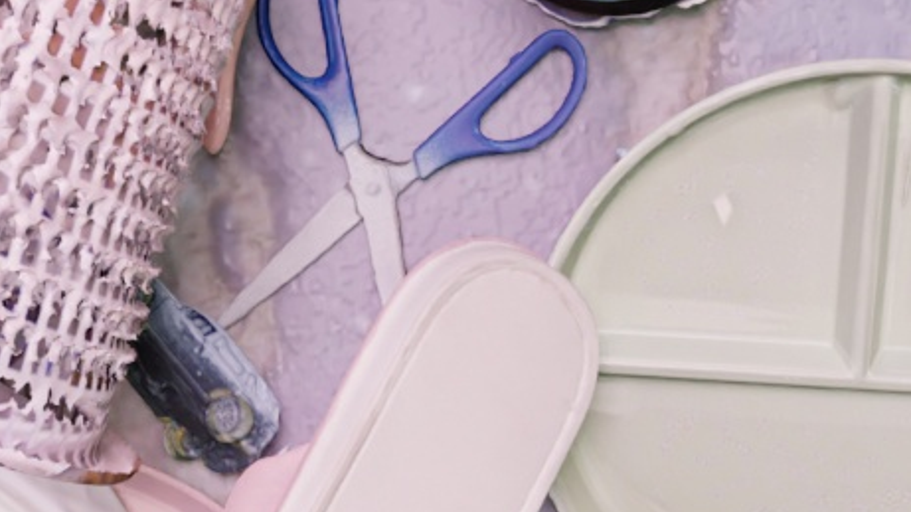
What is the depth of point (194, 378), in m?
0.621
